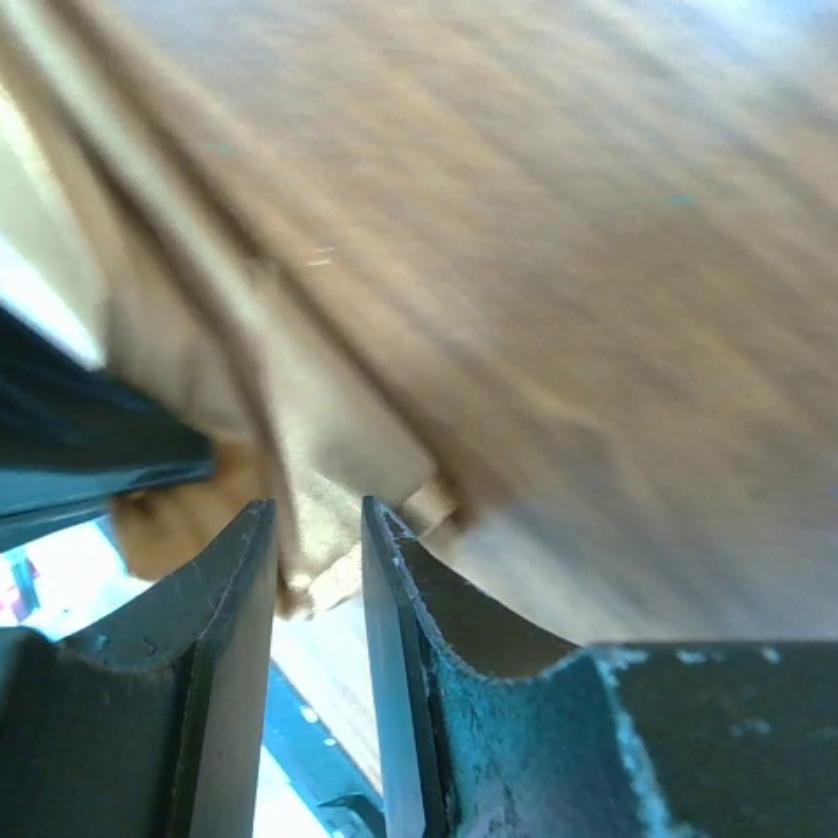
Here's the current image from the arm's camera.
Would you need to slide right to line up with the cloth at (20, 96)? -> No
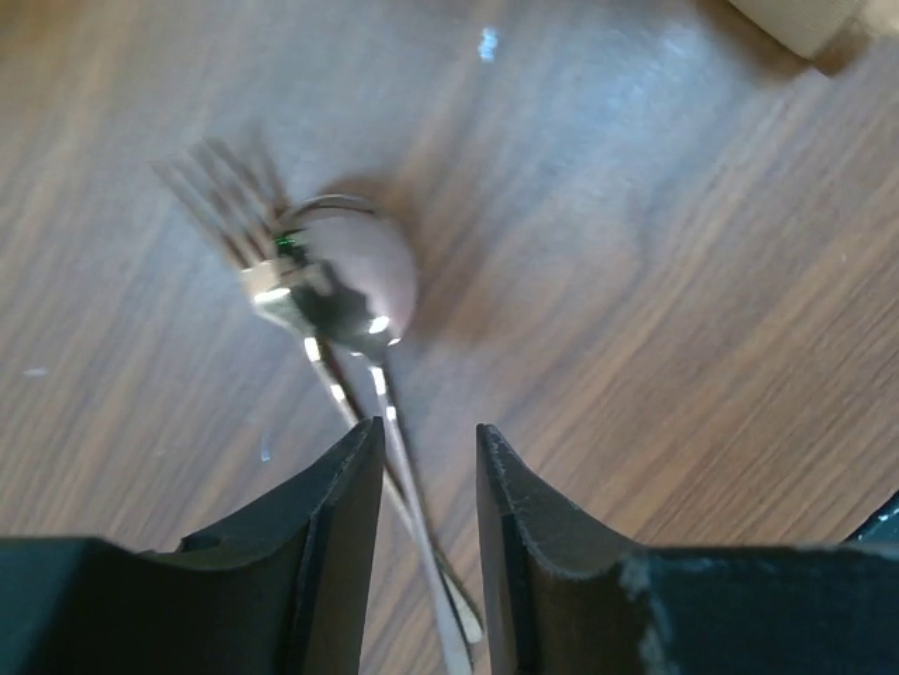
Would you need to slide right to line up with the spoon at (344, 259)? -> No
